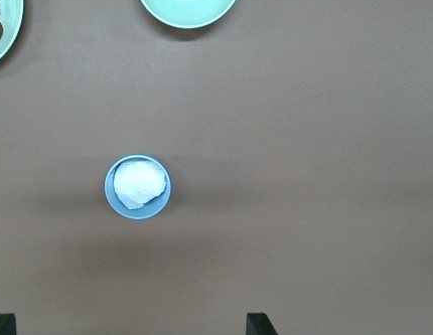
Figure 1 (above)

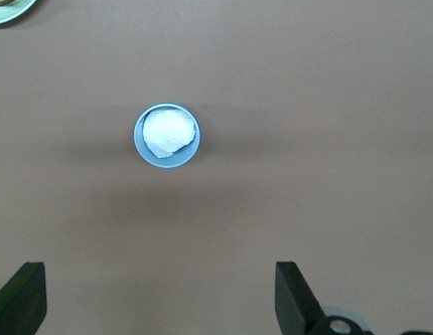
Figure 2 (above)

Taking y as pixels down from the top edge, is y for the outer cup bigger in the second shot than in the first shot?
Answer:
No.
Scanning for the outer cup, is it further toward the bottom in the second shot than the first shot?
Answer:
No.
